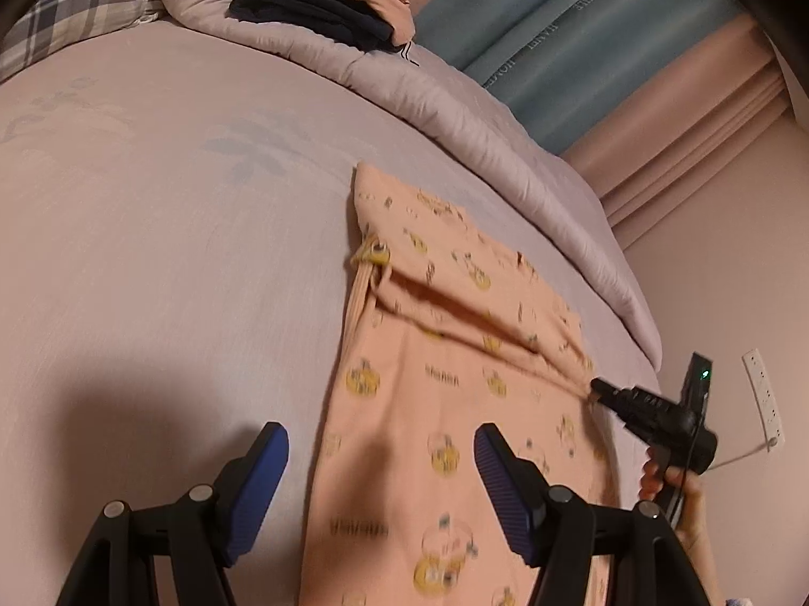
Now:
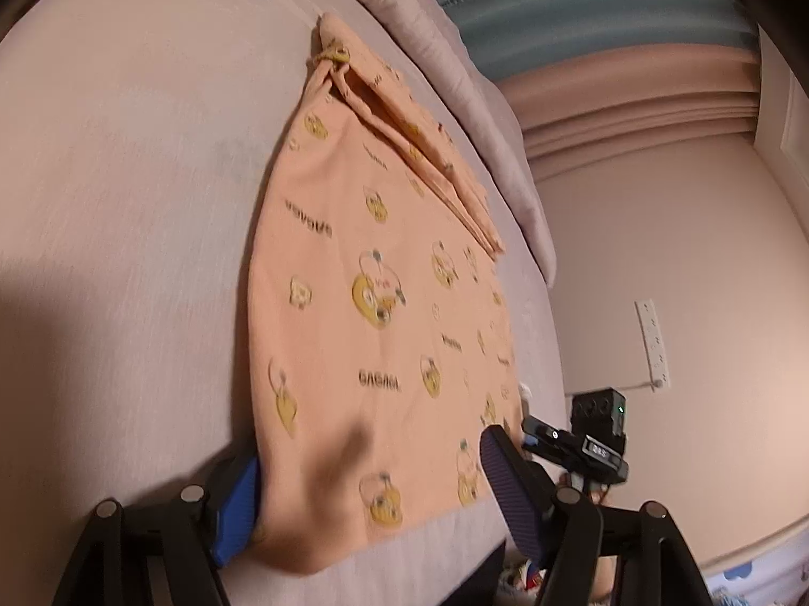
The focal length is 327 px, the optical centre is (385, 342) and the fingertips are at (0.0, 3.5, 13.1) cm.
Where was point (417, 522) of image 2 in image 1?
out of view
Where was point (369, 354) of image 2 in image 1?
out of view
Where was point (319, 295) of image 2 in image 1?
[374, 596]
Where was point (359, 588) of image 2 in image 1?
out of view
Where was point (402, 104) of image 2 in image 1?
[465, 291]
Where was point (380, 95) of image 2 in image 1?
[437, 289]
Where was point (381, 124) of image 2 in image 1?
[446, 325]
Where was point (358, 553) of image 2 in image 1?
out of view
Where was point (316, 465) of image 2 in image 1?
out of view
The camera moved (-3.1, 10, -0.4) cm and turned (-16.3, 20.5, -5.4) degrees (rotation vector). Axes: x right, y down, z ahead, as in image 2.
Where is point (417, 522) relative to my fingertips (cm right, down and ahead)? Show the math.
Same point in image 1: out of view, so can't triangulate
Depth ~ 16.0 cm
Right of the camera ~ 1.7 cm
Down from the camera ~ 9.9 cm
Offset = (right, down, depth) - fingertips = (1.7, 9.9, 16.0) - (0.0, 3.5, 13.1) = (1.7, 6.4, 2.9) cm
Between the fingers? no
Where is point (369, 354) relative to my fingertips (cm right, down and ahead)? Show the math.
Same point in image 1: out of view, so can't triangulate
Depth ~ 15.9 cm
Right of the camera = (x - centre x) * depth / focal length = (369 - 385) * 15.9 / 327 = -0.8 cm
Down from the camera = (y - centre y) * depth / focal length = (354 - 342) * 15.9 / 327 = 0.6 cm
Offset = (right, down, depth) - fingertips = (-0.8, 0.6, 15.9) - (0.0, 3.5, 13.1) = (-0.8, -2.9, 2.8) cm
Between the fingers? no
